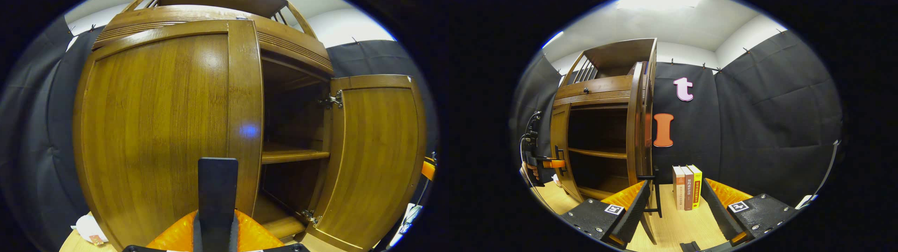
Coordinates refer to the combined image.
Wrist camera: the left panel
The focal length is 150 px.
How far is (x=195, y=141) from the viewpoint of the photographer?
0.477 ft

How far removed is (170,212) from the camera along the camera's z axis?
5.49 inches

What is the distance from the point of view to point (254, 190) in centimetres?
13.7

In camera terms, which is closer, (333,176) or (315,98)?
(333,176)

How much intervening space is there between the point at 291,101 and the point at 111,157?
53.7 centimetres

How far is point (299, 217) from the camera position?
14.75 inches

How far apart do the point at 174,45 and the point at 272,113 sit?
0.529 metres

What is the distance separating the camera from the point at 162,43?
14.2 cm

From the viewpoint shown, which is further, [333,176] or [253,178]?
[333,176]

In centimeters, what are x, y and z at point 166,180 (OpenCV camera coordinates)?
(-6.3, 6.6, 14.1)

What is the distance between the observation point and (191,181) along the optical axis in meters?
0.143

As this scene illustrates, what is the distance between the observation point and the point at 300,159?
0.292 metres

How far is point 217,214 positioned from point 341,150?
0.340 m

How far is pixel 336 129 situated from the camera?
29.4cm

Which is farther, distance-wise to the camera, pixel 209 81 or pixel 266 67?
pixel 266 67

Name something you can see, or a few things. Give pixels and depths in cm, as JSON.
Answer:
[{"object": "shelf", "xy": [294, 154], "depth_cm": 30.2}]

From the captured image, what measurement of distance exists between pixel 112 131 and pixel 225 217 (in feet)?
0.516

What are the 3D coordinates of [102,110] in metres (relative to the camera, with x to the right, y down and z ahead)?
(-0.146, -0.027, 0.135)
